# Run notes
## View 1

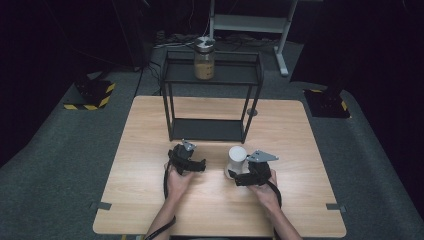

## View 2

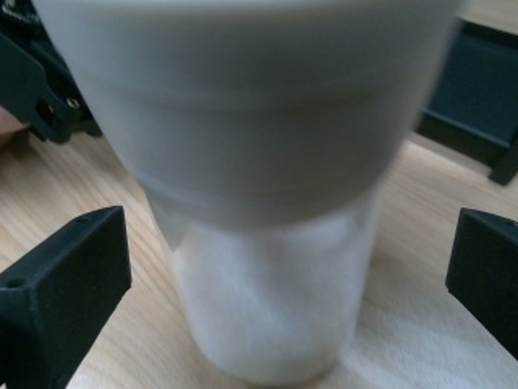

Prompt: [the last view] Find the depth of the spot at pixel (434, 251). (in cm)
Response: about 14.1 cm

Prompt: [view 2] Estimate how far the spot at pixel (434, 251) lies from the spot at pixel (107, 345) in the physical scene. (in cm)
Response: about 12.9 cm

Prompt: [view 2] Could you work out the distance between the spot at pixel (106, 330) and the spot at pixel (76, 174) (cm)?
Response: about 8.3 cm

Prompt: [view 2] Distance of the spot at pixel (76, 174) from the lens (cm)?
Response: about 17.4 cm

